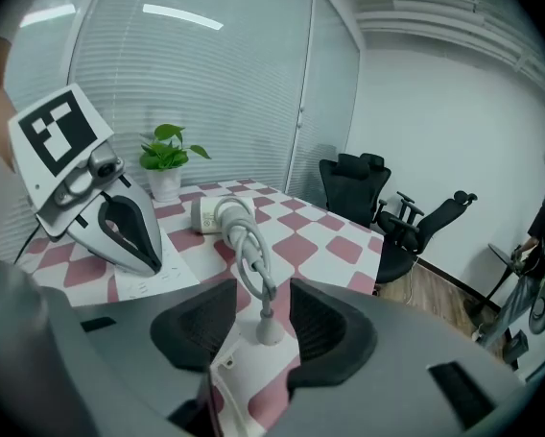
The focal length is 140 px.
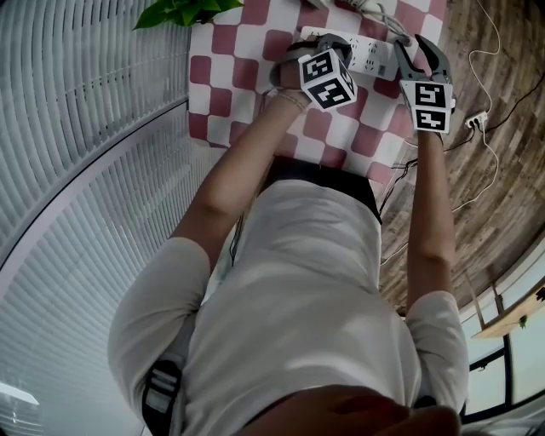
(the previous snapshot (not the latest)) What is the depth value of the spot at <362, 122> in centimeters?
151.1 cm
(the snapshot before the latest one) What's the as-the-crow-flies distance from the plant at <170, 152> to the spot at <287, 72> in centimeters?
79.7 cm
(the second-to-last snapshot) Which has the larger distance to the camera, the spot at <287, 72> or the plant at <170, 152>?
the spot at <287, 72>
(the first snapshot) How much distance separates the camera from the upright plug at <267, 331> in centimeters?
12.4 cm
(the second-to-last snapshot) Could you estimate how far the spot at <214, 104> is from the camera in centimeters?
46.4 cm
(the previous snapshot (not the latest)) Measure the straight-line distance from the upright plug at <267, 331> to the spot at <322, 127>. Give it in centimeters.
137.5 cm
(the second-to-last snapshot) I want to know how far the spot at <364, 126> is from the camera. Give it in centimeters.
151.7 cm
